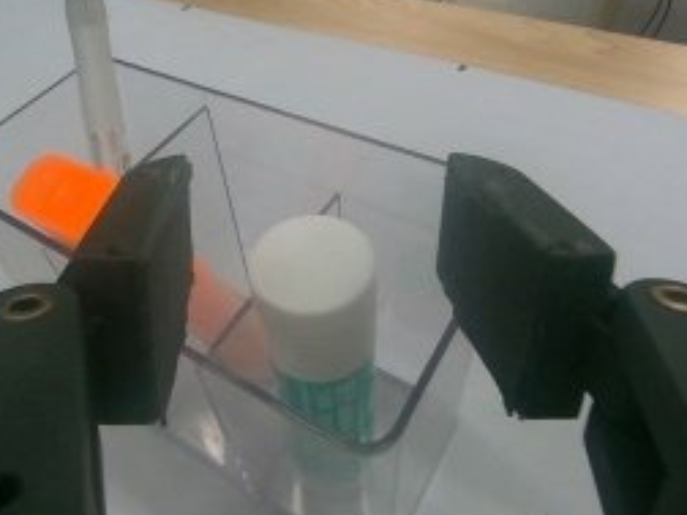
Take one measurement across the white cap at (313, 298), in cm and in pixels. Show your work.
Actual size ~ 2.3 cm
Endpoints: (254, 298), (374, 298)
Apparent size = 374 - 254 = 120 px
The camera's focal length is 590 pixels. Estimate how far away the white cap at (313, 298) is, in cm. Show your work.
Depth = focal length * actual size / apparent size = 590 * 2.3 / 120 = 11.3 cm
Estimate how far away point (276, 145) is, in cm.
15.8
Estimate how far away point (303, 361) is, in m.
0.119
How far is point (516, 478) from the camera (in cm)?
17.7
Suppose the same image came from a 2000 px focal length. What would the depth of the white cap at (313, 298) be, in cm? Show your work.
Depth = focal length * actual size / apparent size = 2000 * 2.3 / 120 = 38.3 cm
